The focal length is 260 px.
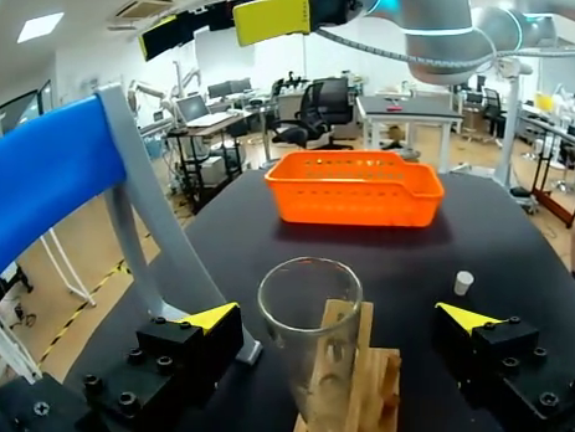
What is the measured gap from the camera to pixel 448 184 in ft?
1.740

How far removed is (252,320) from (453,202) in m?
0.437

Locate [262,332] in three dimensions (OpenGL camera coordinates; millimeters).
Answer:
(-32, -132, -282)

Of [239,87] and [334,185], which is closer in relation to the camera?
[334,185]

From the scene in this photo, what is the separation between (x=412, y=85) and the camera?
408.2 cm

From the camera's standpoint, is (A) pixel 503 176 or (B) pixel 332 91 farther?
(B) pixel 332 91

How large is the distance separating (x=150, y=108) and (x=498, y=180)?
552.4 centimetres

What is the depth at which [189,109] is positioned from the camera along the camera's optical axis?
2.008 metres

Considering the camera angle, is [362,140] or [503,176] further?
[362,140]

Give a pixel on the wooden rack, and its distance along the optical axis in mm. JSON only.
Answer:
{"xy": [354, 417], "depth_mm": 119}

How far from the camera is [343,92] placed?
2906 millimetres

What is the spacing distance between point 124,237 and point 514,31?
24.13 inches

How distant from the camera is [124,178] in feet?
0.576

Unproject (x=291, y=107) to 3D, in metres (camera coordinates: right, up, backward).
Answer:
(0.013, 1.519, -3.489)

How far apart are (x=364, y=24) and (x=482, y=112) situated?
2.663 metres

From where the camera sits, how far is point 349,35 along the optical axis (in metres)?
3.950

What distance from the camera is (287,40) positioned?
4.395 m

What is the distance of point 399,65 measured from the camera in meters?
3.980

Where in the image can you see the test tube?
[311,354]
